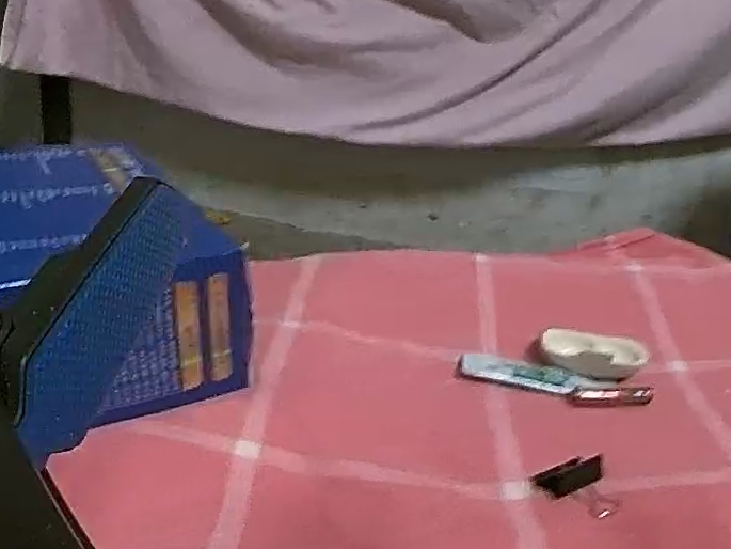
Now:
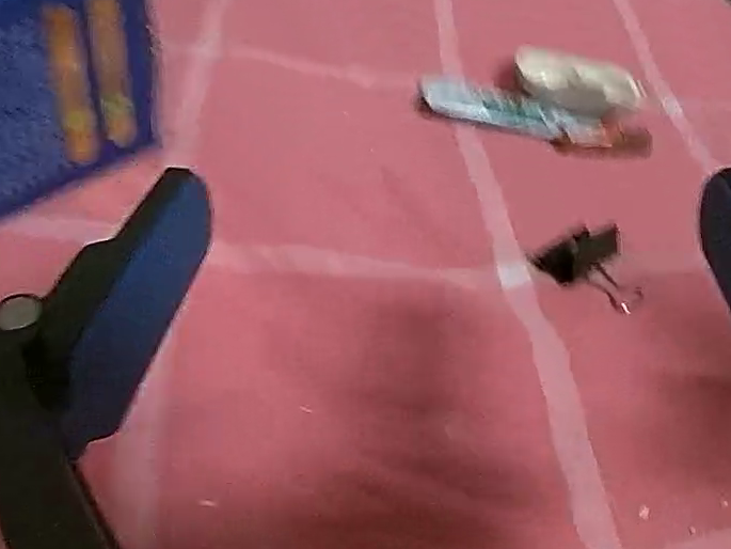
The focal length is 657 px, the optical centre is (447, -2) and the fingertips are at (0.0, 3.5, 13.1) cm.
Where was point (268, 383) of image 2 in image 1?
[310, 544]
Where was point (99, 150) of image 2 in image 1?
[202, 383]
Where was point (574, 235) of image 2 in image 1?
[567, 462]
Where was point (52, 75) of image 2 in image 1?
[175, 329]
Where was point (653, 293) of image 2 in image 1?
[628, 503]
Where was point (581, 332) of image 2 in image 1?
[562, 530]
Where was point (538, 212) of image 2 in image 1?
[543, 448]
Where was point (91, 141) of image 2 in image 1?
[197, 377]
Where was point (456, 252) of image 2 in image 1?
[471, 473]
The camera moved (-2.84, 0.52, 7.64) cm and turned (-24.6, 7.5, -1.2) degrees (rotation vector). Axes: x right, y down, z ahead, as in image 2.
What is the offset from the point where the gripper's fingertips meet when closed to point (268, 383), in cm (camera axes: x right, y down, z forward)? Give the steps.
In image 1: (310, 544)
Lens distortion: too large to triangulate
Depth by eye ≈ 13.8 cm
Right of the camera ≈ -4.4 cm
Down from the camera ≈ 9.5 cm
From the fingertips = (right, down, depth) - fingertips = (-4.4, 9.5, 13.8) - (0.0, 3.5, 13.1) = (-4.4, 6.0, 0.7) cm
Between the fingers? no
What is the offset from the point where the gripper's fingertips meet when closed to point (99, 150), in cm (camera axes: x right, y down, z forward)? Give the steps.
In image 1: (202, 383)
Lens distortion: too large to triangulate
Depth by eye ≈ 17.8 cm
Right of the camera ≈ -10.7 cm
Down from the camera ≈ 4.7 cm
From the fingertips = (right, down, depth) - fingertips = (-10.7, 4.7, 17.8) - (0.0, 3.5, 13.1) = (-10.7, 1.2, 4.7) cm
Between the fingers? no
